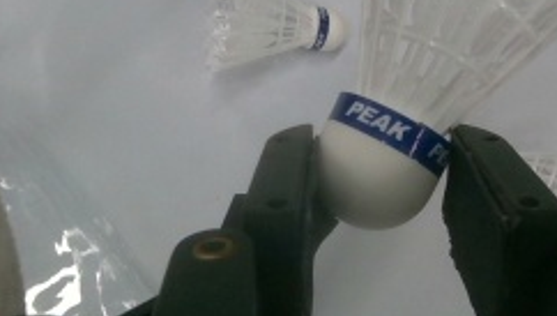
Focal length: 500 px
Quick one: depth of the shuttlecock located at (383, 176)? 9.3 centimeters
